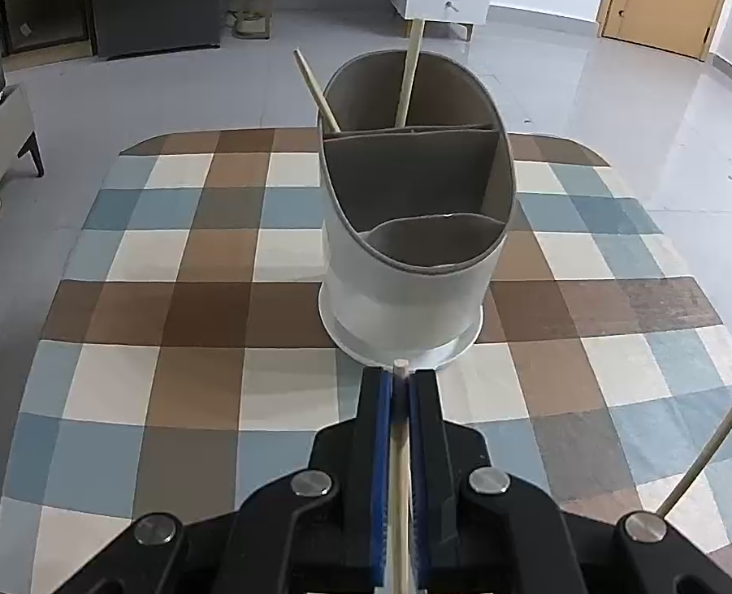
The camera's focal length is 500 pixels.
(1) Can you see the white utensil holder? Yes or no?
Solution: yes
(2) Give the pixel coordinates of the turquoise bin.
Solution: not in the image
(3) Point to the checked tabletop.
Solution: (x=171, y=344)
(4) So how far away from us is pixel (x=126, y=103) in this picture, in meters? Just the number.
Solution: 1.29
